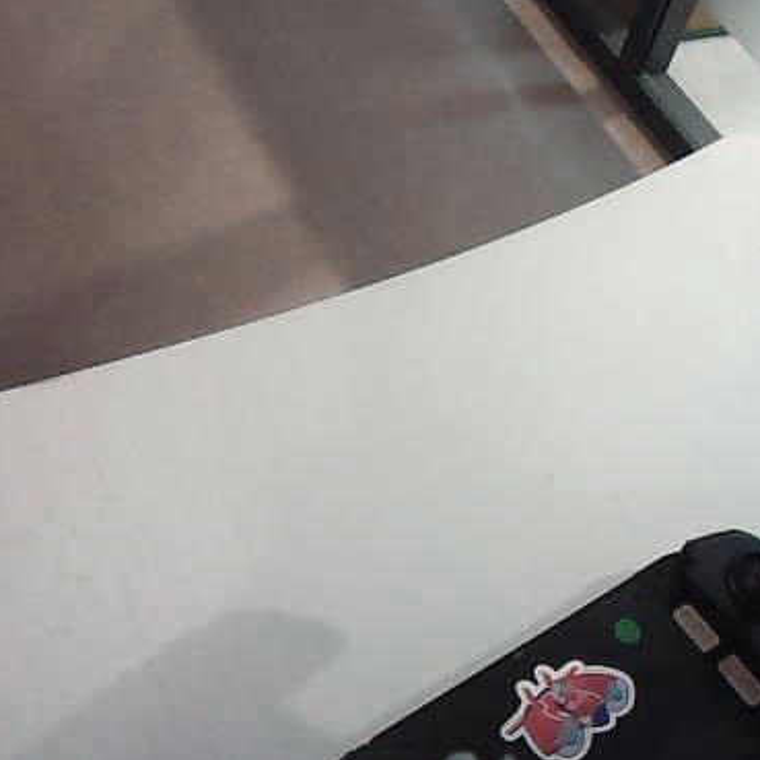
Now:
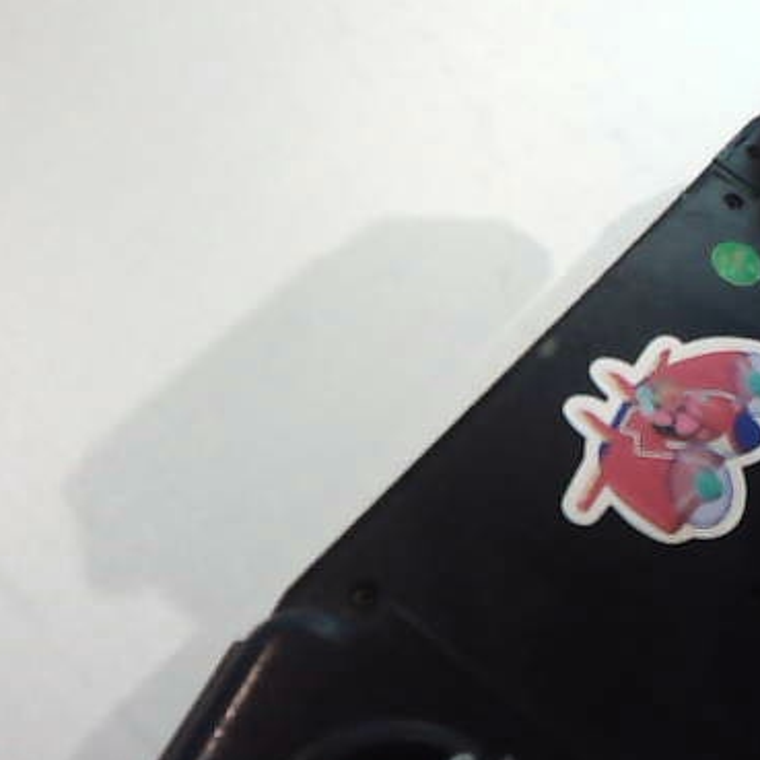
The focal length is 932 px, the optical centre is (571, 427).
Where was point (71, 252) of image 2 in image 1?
[325, 559]
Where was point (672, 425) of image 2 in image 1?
[565, 704]
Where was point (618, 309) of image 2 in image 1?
[558, 643]
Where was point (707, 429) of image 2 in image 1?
[581, 710]
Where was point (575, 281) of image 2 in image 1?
[559, 615]
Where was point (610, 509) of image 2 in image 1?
[522, 737]
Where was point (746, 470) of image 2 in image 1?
[594, 734]
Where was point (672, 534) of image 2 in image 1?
[547, 756]
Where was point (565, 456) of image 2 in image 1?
[509, 707]
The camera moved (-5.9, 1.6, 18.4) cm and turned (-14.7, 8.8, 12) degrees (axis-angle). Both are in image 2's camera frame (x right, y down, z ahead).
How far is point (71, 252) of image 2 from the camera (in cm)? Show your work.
In image 1: (325, 559)
Lens distortion: small
Without the rotation = (325, 559) rotated by (14.7, -8.8, -12) degrees = (178, 386)
Parallax in y = 386 - 252 = 134 px
Pixels from centre = 386 - 427 = -41 px
Depth = (focal length * move down - pixels from centre * move ahead) / parallax = (932 * 1.6 - (-41) * 18.4) / 134 = (1491.2 - (-754.4)) / 134 = 2245.6 / 134 = 16.8 cm
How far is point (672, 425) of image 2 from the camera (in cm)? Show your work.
In image 1: (565, 704)
Lens distortion: small
Without the rotation = (565, 704) rotated by (14.7, -8.8, -12) degrees = (456, 470)
Parallax in x = 456 - 672 = -216 px
Pixels from centre = 456 - 571 = -115 px
Depth = (focal length * move right - pixels from centre * move ahead) / parallax = (932 * (-5.9) - (-115) * 18.4) / (-216) = (-5498.8 - (-2116)) / (-216) = -3382.8 / (-216) = 15.7 cm
